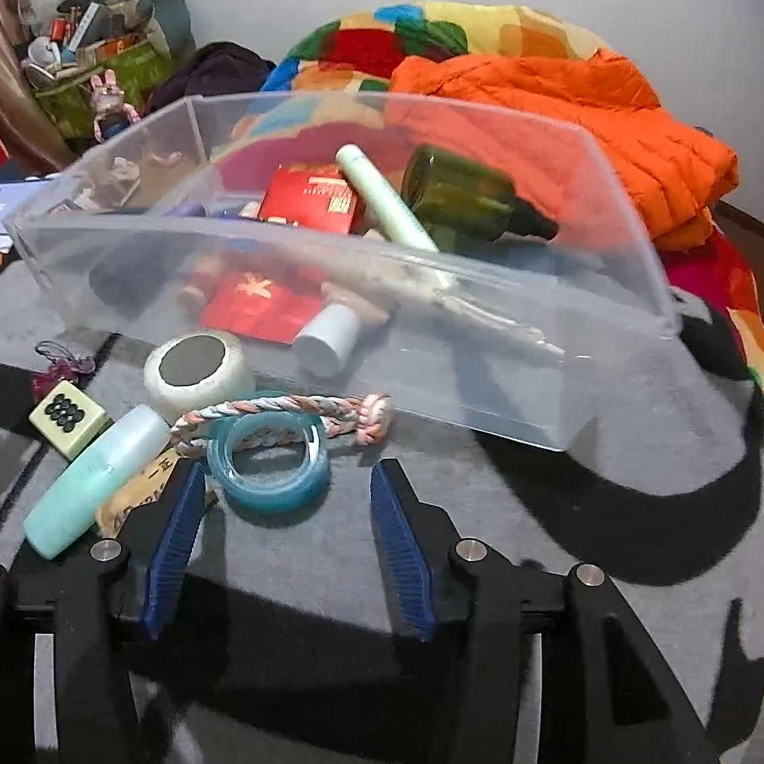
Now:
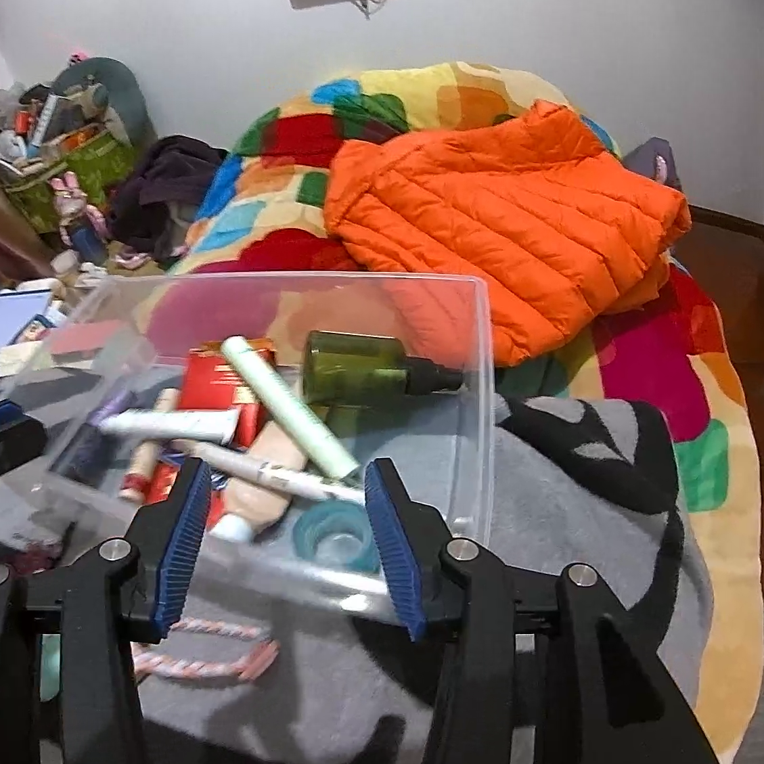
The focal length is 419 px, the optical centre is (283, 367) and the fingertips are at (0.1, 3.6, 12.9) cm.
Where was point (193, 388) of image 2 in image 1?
[277, 200]
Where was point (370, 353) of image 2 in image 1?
[478, 176]
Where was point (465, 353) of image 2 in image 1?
[560, 206]
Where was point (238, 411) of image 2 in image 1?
[331, 219]
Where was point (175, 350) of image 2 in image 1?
[243, 186]
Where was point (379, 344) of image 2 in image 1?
[488, 170]
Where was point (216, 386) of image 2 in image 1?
[307, 196]
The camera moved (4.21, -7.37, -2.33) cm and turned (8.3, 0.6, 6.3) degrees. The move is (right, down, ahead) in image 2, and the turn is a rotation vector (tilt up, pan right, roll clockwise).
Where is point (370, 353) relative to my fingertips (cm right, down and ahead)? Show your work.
Same point in image 1: (478, 176)
Lens distortion: too large to triangulate
Depth by eye ≈ 21.4 cm
Right of the camera = (x - centre x) · depth / focal length = (370 - 283) · 21.4 / 419 = 4.4 cm
Down from the camera = (y - centre y) · depth / focal length = (353 - 367) · 21.4 / 419 = -0.7 cm
Offset = (right, down, depth) - fingertips = (4.4, -0.7, 21.4) - (0.1, 3.6, 12.9) = (4.3, -4.3, 8.5) cm
Between the fingers? no
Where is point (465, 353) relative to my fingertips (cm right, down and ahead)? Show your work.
Same point in image 1: (560, 206)
Lens distortion: too large to triangulate
Depth by eye ≈ 22.5 cm
Right of the camera ≈ 10.4 cm
Down from the camera ≈ -0.8 cm
Offset = (right, down, depth) - fingertips = (10.4, -0.8, 22.5) - (0.1, 3.6, 12.9) = (10.3, -4.4, 9.6) cm
Between the fingers? no
